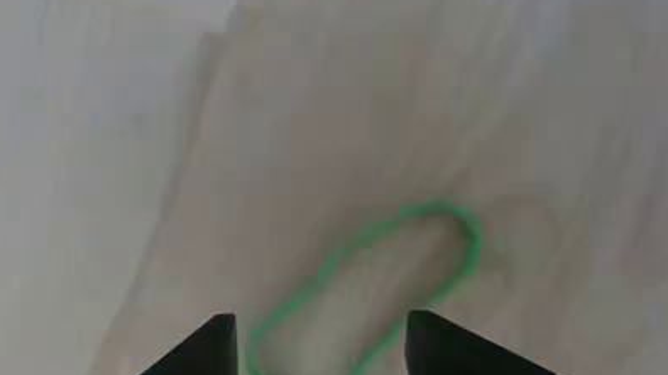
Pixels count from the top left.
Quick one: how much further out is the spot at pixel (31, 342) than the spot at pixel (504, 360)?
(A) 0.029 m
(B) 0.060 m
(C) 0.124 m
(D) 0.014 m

(B)

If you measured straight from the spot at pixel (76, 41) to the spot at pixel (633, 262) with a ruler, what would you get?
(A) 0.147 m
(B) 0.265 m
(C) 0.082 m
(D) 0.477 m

(A)

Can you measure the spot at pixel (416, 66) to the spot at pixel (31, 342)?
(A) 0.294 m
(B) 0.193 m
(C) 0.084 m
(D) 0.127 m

(D)

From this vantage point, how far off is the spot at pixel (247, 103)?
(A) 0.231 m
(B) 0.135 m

(B)

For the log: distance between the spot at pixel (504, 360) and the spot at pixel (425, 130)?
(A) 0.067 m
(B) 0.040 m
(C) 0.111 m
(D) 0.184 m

(A)

